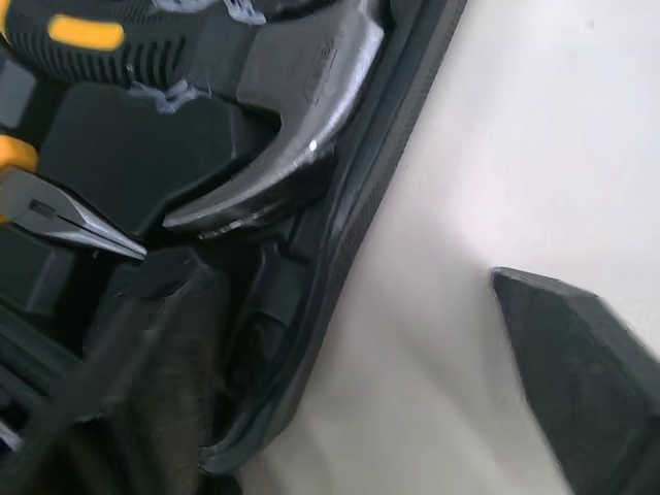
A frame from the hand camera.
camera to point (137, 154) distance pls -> 124 mm
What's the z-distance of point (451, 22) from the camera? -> 104 mm
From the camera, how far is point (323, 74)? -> 102 mm
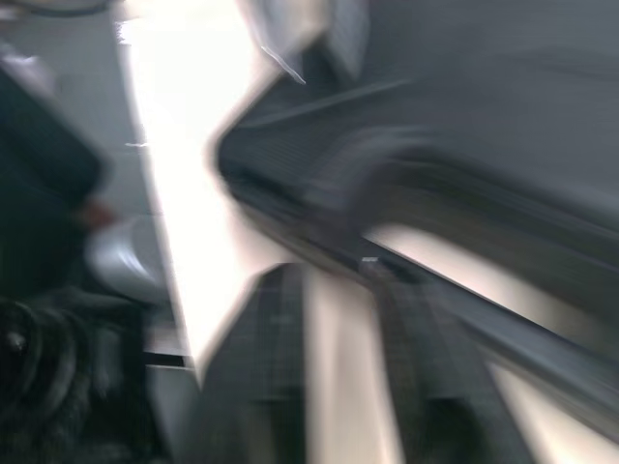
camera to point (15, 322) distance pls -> 240 mm
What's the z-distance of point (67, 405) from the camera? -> 247 mm
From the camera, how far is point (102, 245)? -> 386 mm
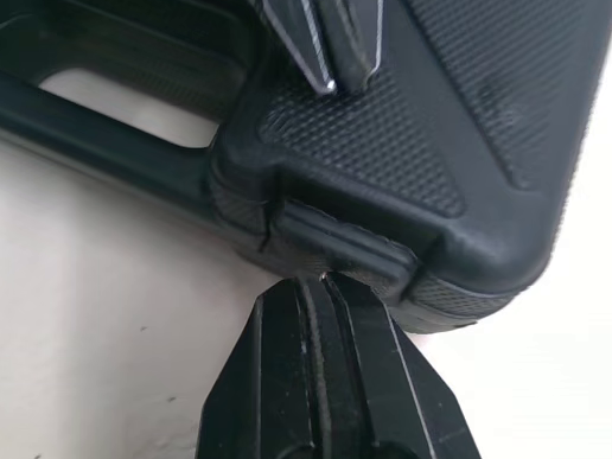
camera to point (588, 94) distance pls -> 90 mm
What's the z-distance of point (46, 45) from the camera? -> 132 mm
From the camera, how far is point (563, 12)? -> 96 mm
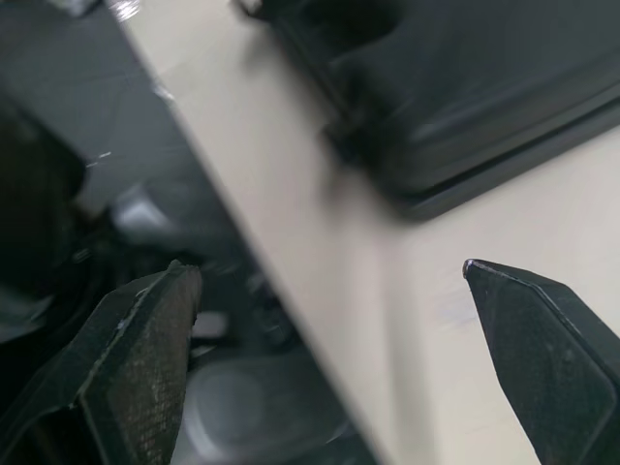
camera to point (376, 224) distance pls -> 199 mm
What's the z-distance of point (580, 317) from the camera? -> 63 mm
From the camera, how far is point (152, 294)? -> 72 mm
